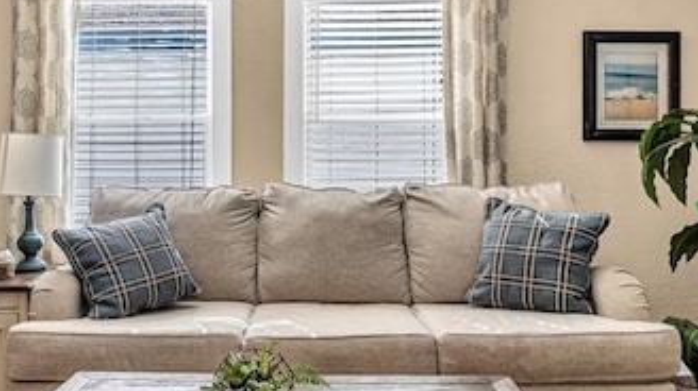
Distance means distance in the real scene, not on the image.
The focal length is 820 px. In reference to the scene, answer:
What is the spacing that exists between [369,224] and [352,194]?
0.18m

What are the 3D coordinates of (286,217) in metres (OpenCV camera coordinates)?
(-0.28, 0.10, 3.66)

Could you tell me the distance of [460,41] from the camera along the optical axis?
4119 millimetres

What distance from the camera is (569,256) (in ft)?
10.9

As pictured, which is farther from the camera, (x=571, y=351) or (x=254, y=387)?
(x=571, y=351)

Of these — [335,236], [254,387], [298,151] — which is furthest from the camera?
[298,151]

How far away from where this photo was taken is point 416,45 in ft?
14.0

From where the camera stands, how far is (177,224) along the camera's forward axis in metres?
3.63

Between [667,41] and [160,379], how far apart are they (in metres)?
3.12

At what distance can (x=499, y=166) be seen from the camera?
13.5 feet

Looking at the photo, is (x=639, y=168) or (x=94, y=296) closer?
(x=94, y=296)

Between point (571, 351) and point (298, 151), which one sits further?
point (298, 151)

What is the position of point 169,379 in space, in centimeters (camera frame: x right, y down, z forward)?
(-54, 54, 245)

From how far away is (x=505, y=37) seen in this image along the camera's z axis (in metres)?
4.18

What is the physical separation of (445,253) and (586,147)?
1.16 meters

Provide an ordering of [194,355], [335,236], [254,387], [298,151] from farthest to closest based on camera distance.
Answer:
[298,151] > [335,236] > [194,355] > [254,387]

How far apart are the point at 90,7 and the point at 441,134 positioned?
77.6 inches

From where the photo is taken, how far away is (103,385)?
7.77ft

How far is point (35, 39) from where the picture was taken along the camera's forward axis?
4.06 m

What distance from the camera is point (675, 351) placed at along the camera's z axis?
3.00 m

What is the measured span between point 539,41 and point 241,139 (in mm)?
1623

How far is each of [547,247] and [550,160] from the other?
3.46 ft

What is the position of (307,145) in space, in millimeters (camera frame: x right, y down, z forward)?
(-220, -264, 4276)
